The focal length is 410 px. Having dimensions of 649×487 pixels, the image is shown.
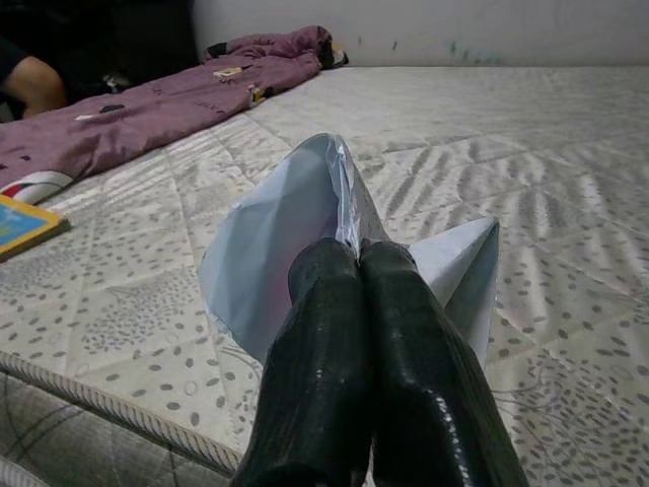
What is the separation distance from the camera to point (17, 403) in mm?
272

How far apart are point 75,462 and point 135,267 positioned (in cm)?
17.6

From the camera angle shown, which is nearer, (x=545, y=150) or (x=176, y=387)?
(x=176, y=387)

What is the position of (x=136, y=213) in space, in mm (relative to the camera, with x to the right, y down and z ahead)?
(-226, -33, 491)

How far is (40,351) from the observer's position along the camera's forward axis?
29.7 centimetres

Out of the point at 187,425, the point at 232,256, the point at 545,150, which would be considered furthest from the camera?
the point at 545,150

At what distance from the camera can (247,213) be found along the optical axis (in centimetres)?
11.0

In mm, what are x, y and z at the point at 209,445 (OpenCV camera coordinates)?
(-63, 111, 223)

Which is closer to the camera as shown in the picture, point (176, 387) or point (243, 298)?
point (243, 298)

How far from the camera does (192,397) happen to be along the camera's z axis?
0.822 feet

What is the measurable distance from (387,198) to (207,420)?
0.32m

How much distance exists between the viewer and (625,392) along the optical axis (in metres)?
0.23

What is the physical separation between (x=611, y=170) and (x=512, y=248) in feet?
0.83

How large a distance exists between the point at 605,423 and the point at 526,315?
0.285 ft

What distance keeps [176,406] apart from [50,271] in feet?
0.78

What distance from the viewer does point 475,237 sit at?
0.409 feet

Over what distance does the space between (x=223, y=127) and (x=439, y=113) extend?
421mm

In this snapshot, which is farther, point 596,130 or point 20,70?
point 20,70

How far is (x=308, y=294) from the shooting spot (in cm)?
7.3

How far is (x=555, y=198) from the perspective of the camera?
17.77 inches

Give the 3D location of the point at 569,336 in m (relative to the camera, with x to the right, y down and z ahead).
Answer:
(0.163, 0.063, 0.272)

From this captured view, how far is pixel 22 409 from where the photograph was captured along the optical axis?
10.59 inches

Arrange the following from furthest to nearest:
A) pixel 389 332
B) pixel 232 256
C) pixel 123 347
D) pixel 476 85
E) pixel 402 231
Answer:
pixel 476 85
pixel 402 231
pixel 123 347
pixel 232 256
pixel 389 332
